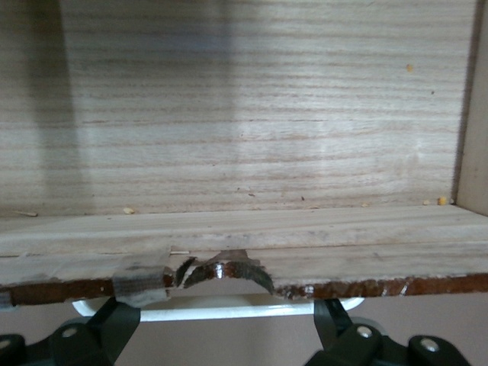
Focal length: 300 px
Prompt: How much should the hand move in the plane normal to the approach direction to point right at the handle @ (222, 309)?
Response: 0.6 cm to the left, 2.5 cm down

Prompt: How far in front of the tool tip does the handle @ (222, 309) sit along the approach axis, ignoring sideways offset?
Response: approximately 3.6 cm

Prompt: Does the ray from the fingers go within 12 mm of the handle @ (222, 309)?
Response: no

